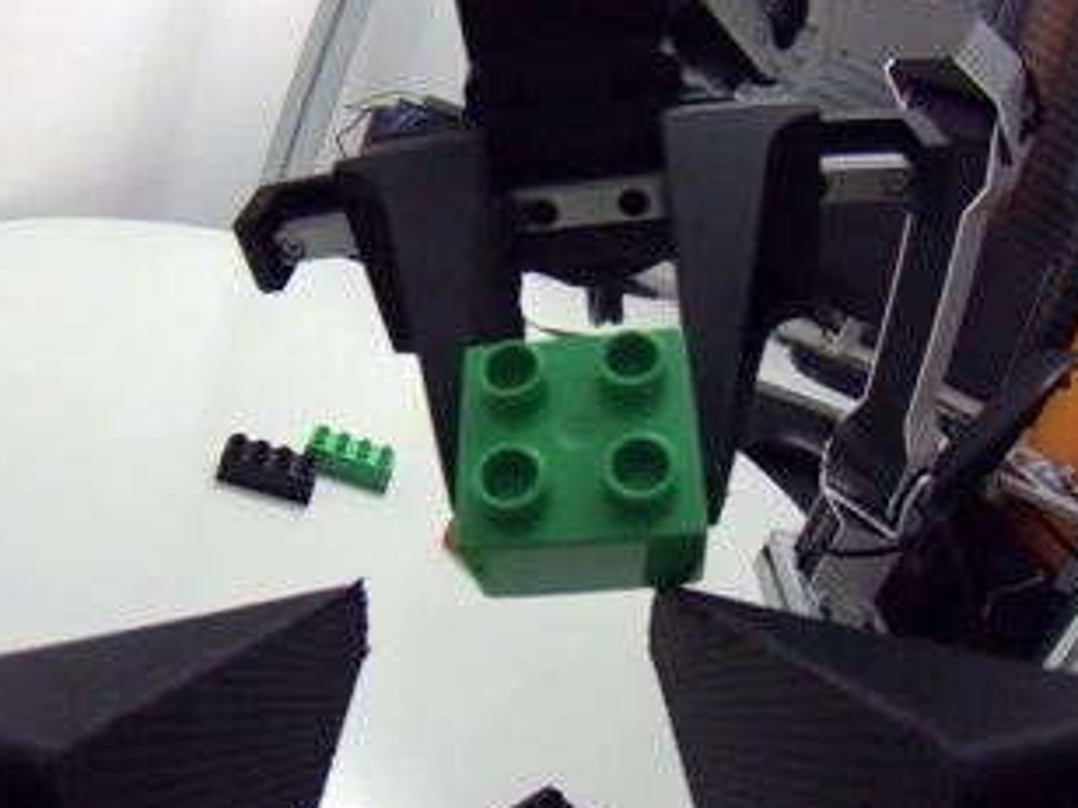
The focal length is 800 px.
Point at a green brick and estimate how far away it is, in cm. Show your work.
Location: (579, 466)
Opposite edges: (567, 337), (588, 588)
Apparent size = √((588 - 567)² + (588 - 337)²) = 252 px
True size ≈ 3.4 cm
Distance = focal length · true size / apparent size = 800 · 3.4 / 252 = 10.8 cm
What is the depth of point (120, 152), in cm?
100.5
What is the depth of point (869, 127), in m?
0.157
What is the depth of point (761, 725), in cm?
7.5
